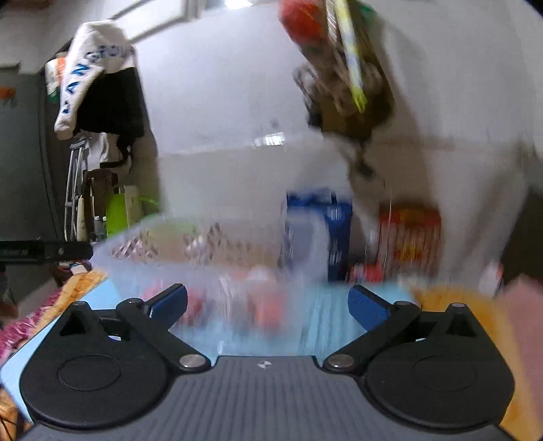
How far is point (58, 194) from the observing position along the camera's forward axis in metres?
1.799

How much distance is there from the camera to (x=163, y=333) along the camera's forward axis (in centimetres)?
6.8

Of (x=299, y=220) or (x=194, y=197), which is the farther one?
(x=194, y=197)

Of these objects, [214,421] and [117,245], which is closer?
[214,421]

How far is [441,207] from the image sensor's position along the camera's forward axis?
871 mm

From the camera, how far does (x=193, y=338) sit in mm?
297

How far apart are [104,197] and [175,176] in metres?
0.571

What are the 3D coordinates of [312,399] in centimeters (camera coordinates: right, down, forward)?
(0.9, 3.6, 4.3)

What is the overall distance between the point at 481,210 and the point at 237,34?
1316 millimetres

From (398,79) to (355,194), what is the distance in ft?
1.689

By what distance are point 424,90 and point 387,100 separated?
0.308m

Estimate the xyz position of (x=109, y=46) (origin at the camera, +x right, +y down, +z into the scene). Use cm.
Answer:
(-80.0, -90.4, 82.9)

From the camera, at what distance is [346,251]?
3.131ft

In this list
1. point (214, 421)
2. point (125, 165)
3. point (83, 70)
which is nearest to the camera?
point (214, 421)

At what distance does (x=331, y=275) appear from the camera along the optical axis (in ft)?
3.176

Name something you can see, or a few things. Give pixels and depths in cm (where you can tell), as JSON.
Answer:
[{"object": "red box", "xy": [409, 237], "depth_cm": 91.1}, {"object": "light blue mat", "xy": [315, 325], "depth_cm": 31.8}, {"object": "blue box", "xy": [334, 233]}]

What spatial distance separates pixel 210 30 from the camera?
2.923 ft

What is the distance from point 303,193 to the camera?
1033 millimetres
